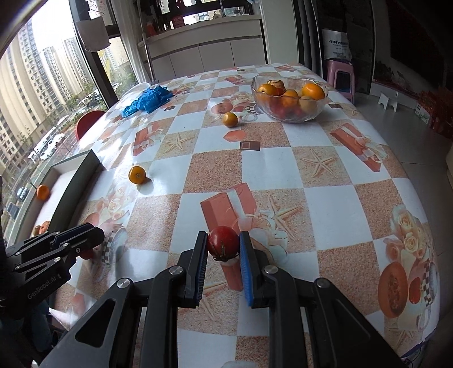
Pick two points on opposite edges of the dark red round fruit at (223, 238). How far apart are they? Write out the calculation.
Real span ≈ 2.4 cm
Edge pixels: (223, 225), (223, 261)
Span in pixels = 261 - 225 = 36 px
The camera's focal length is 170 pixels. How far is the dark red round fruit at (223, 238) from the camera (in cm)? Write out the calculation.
Distance from the camera = focal length · real span / span in pixels = 170 · 2.4 / 36 = 11.3 cm
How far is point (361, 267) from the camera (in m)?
0.102
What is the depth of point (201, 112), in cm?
30.5
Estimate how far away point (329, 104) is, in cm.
25.2
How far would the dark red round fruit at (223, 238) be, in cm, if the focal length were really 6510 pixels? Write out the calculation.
Distance from the camera = focal length · real span / span in pixels = 6510 · 2.4 / 36 = 434.0 cm
